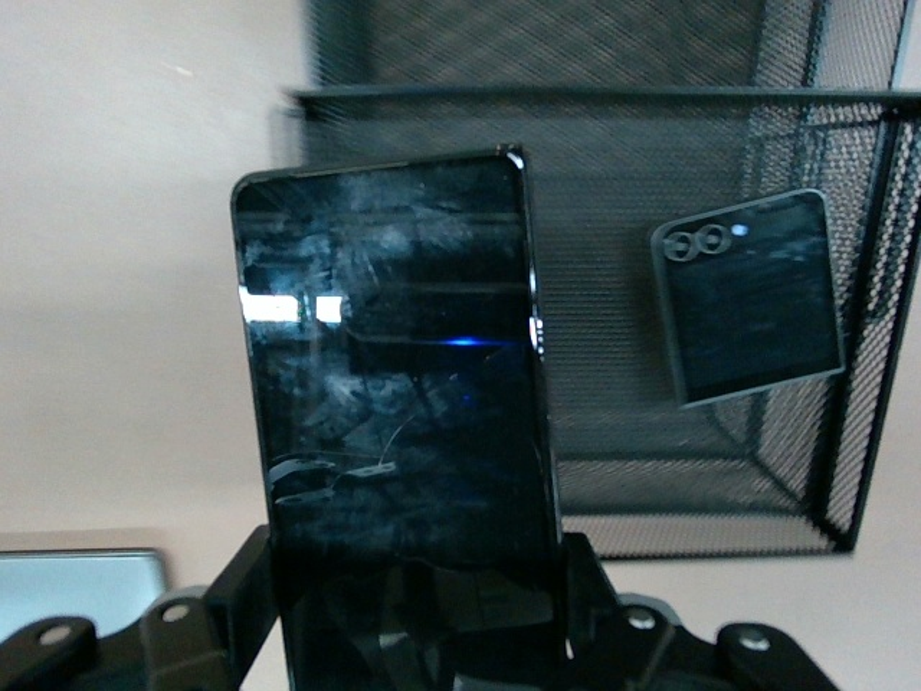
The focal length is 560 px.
Input: Before the grasp: does the small black phone at [756, 297] fit within a 3 cm grip aperture? (yes/no)
Output: No.
Input: Which is closer to where the photo was taken from, the long black phone at [395, 418] or the small black phone at [756, 297]?
Output: The long black phone.
